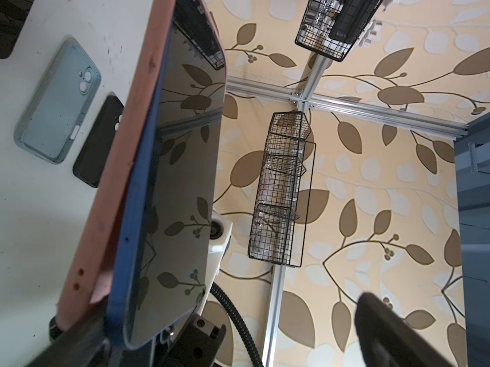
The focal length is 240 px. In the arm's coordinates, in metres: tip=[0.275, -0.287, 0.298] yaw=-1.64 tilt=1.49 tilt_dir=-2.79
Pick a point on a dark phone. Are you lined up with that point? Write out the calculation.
Dark phone: at (90, 161)
Spot straight below the gripper: (149, 292)
Error right in the picture: about 0.005 m (as if seen from straight overhead; perspective puts the point's pixel left of the landing spot)
Error up in the picture: about -0.322 m (as if seen from straight overhead; perspective puts the point's pixel above the landing spot)
Picture right, in the arm's axes = (cos(yaw), sin(yaw)) = (cos(-1.64), sin(-1.64)) = (-0.069, -0.998)
Picture up, in the arm's axes = (-sin(yaw), cos(yaw)) = (0.998, -0.069)
Move = error right * picture right + error up * picture up = 0.005 * (-0.069, -0.998) + (-0.322) * (0.998, -0.069) = (-0.322, 0.017) m
New position = tip + move = (0.275, -0.287) + (-0.322, 0.017) = (-0.047, -0.270) m
Distance to move = sqrt((-0.322)^2 + 0.017^2) = 0.322 m
Lined up (within 0.02 m)? 0.322 >= 0.02, so no
